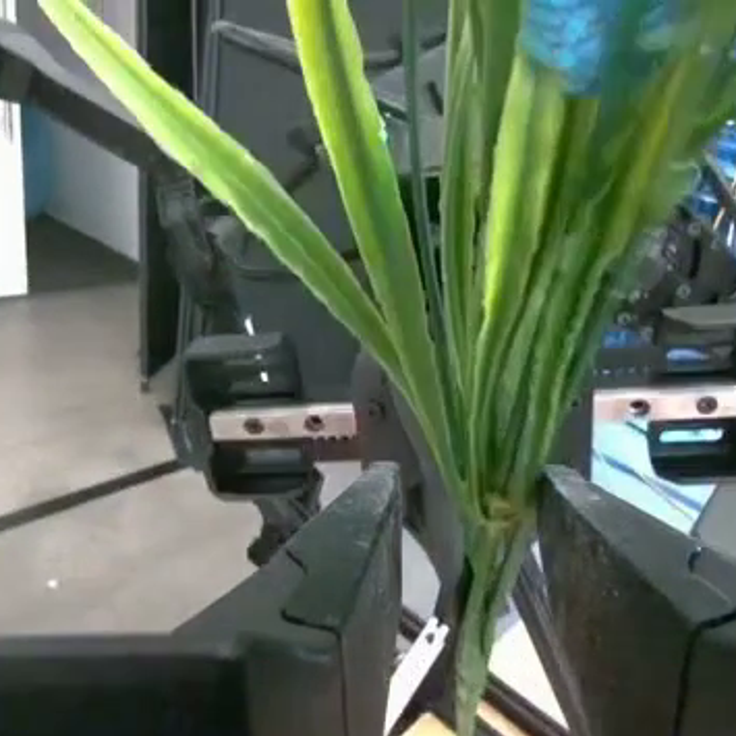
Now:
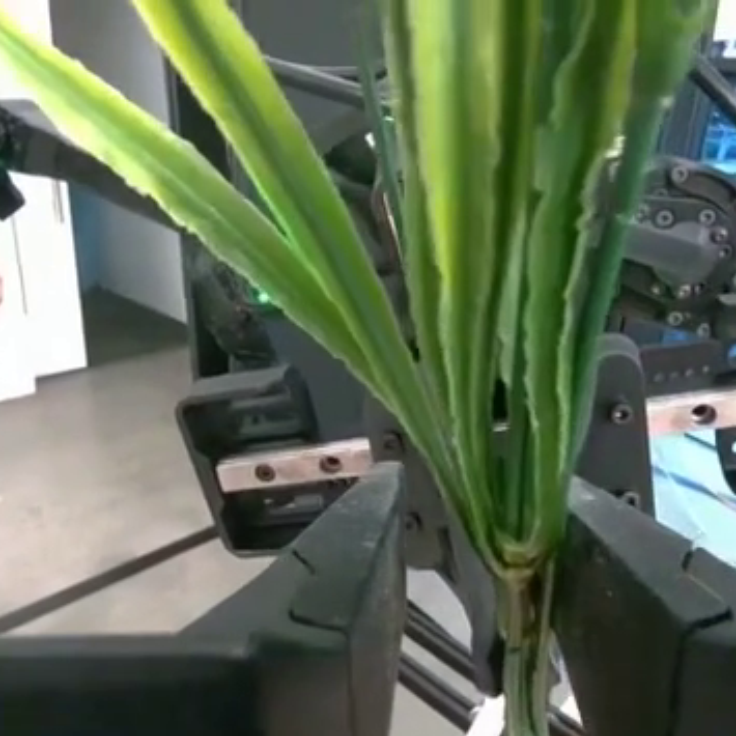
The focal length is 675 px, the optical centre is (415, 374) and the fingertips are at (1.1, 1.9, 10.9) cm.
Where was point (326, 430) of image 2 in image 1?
[310, 391]
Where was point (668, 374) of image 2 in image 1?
[614, 370]
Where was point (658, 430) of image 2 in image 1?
[600, 418]
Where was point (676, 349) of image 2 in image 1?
[624, 350]
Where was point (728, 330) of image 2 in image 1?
[668, 337]
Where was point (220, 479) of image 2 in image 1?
[212, 429]
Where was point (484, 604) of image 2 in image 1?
[452, 545]
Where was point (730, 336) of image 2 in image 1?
[669, 343]
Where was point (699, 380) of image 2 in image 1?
[639, 378]
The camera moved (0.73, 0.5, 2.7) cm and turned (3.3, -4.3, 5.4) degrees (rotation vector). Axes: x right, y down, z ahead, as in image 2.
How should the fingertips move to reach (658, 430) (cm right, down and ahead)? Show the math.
Match in image 1: (600, 418)
Lens distortion: small
With the camera's turn undone = (600, 418) rotated by (-3.3, 4.3, -5.4) degrees = (662, 438)
Disparity in y = 438 - 430 = 8 px, too small to triangulate
Estimated depth: about 17.8 cm
Right of the camera = (x - centre x) * depth / focal length = (658 - 415) * 17.8 / 675 = 6.4 cm
Down from the camera = (y - centre y) * depth / focal length = (430 - 374) * 17.8 / 675 = 1.5 cm
From the fingertips = (right, down, depth) - fingertips = (6.4, 1.5, 17.8) - (1.1, 1.9, 10.9) = (5.3, -0.4, 6.9) cm
If I closed now, would that point be between the fingertips? no
